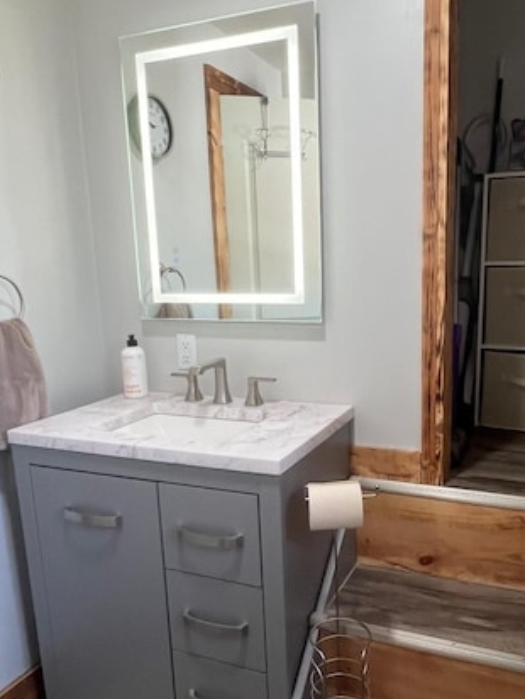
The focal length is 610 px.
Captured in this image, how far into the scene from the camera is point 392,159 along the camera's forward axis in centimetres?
169

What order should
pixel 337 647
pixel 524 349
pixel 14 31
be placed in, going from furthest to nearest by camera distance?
pixel 524 349
pixel 14 31
pixel 337 647

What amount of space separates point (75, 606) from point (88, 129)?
4.96 feet

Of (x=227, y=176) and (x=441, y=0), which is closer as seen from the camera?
(x=441, y=0)

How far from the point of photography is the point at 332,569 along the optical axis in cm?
165

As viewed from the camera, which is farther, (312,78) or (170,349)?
(170,349)

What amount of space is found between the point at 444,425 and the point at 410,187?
0.68 m

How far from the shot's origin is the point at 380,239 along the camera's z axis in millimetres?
1740

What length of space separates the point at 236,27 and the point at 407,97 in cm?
57

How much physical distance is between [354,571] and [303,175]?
118 centimetres

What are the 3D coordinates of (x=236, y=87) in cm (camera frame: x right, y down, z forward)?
(-7, -78, 189)

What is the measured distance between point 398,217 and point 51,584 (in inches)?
56.3

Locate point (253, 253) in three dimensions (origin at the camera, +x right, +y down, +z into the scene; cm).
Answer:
(-2, -30, 193)

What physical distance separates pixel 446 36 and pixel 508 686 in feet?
5.26

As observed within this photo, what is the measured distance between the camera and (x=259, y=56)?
1.83 metres

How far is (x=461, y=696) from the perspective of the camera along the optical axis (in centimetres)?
139

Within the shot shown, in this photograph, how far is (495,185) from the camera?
2414mm

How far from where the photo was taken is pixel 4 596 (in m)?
1.89

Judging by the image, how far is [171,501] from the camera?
1.52 metres

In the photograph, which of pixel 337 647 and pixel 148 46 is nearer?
pixel 337 647

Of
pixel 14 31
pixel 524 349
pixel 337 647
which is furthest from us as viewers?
pixel 524 349

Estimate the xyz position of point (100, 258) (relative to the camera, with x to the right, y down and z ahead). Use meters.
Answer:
(-0.55, -0.31, 2.21)

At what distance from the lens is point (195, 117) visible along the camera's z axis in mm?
1972
